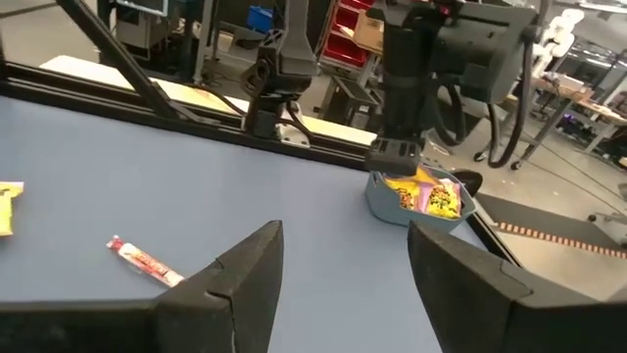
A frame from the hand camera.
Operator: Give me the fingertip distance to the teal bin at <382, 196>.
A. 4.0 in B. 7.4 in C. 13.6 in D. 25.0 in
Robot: C
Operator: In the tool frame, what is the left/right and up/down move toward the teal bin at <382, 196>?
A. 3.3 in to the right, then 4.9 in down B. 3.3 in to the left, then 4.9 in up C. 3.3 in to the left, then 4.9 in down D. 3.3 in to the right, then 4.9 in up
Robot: A
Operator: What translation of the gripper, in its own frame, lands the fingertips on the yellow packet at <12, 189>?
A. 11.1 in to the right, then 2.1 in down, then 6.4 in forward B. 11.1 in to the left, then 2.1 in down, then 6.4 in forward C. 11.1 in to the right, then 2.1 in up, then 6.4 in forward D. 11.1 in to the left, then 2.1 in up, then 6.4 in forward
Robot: B
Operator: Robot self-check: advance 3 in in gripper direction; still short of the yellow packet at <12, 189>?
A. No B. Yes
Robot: B
